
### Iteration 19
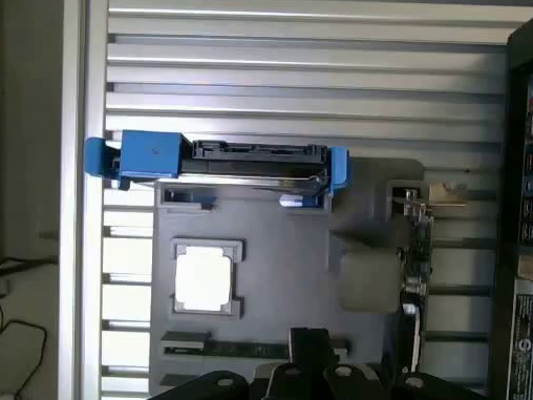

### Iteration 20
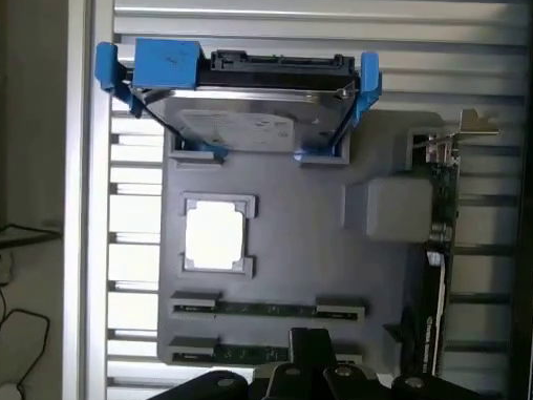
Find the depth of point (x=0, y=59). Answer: About 1.171 m.
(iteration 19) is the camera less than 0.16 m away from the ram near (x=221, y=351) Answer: no
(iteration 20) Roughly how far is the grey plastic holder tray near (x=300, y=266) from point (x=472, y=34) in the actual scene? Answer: Just about 0.227 m.
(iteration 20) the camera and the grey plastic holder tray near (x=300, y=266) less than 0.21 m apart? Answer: no
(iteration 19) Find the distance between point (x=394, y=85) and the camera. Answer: 0.339 m.
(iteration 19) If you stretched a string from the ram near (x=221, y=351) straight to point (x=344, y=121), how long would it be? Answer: roughly 0.212 m
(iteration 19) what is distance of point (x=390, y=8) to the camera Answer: Approximately 0.340 m.
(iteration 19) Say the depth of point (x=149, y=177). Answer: Around 0.185 m.
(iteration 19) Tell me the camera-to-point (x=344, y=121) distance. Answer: The depth is 0.341 m.
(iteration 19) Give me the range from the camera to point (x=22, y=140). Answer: It's roughly 1.181 m from the lens.
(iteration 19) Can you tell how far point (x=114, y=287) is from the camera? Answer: Around 0.349 m.
